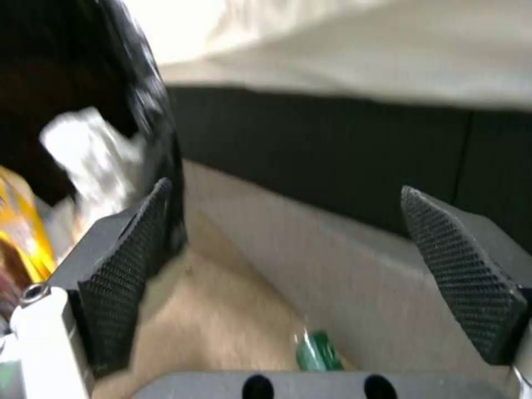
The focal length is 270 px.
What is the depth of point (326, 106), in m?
0.31
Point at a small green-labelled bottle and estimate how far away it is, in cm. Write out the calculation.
Position in the image: (317, 351)
Opposite edges: (296, 350), (334, 349)
Size in pixels = sqrt((334 - 296)^2 + (350 - 349)^2) = 38 px
Real size ≈ 5.7 cm
Depth = focal length * real size / size in pixels = 270 * 5.7 / 38 = 40.5 cm
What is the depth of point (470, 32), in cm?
19.2
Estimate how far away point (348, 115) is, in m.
0.30
